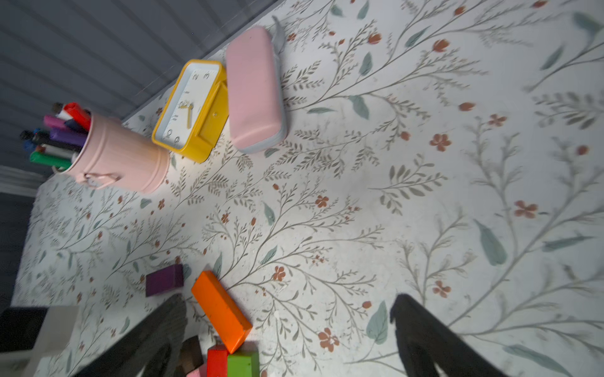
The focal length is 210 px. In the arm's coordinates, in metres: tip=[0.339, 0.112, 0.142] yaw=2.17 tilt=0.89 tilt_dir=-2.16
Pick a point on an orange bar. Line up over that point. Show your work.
Orange bar: pixel (222, 309)
Spot straight below the gripper: (349, 284)
Offset right in the picture ~ -0.143 m
Offset up in the picture ~ -0.029 m
Picture right, in the arm's axes = (cos(yaw), sin(yaw)) = (cos(2.17), sin(2.17)) = (-0.564, 0.826)
Picture up, in the arm's axes = (-sin(yaw), cos(yaw)) = (-0.826, -0.564)
Move = offset right * picture right + offset up * picture up = -0.143 * (-0.564, 0.826) + (-0.029) * (-0.826, -0.564) = (0.105, -0.102) m
Target = tip + move = (0.339, 0.112) + (0.105, -0.102) = (0.444, 0.010) m
Distance to move = sqrt(0.105**2 + (-0.102)**2) = 0.146 m
Lined up to begin with (within 0.02 m)? 0.146 >= 0.02, so no
